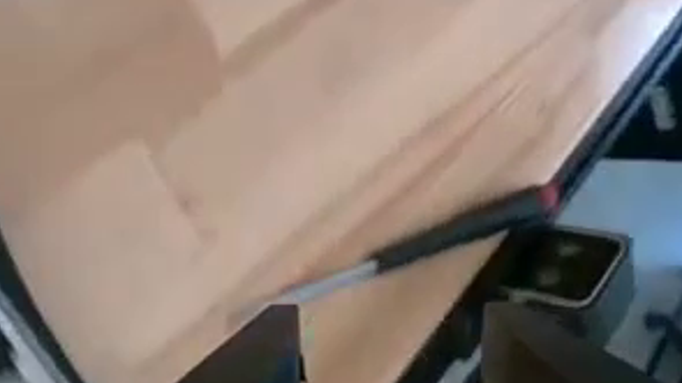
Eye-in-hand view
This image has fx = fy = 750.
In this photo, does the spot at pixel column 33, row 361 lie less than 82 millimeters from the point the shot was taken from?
No.
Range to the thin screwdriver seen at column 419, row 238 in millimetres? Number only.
281
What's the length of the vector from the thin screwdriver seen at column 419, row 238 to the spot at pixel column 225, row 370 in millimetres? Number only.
205
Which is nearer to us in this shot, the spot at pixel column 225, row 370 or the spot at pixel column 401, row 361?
spot at pixel column 225, row 370
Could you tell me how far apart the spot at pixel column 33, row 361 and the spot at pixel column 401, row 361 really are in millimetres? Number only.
153
